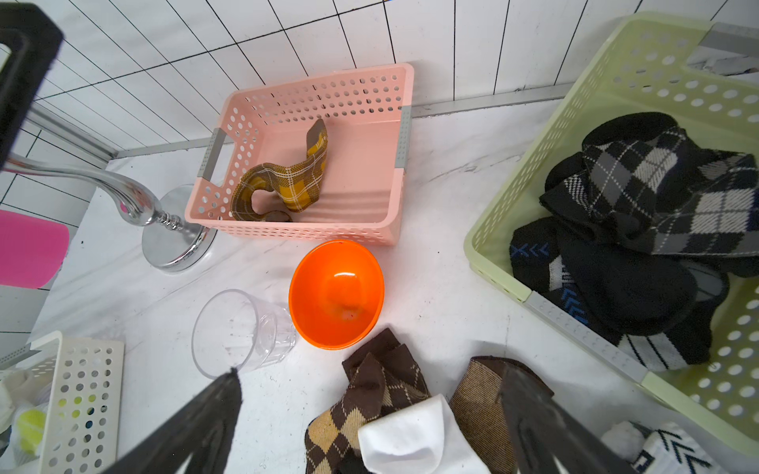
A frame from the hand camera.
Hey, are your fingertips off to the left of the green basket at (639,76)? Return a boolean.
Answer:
true
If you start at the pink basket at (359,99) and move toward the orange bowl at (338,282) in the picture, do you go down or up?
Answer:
down
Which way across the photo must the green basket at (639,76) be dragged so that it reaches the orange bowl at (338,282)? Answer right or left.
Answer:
left
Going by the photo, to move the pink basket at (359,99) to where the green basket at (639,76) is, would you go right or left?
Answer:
right
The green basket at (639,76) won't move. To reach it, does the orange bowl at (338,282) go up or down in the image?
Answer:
up
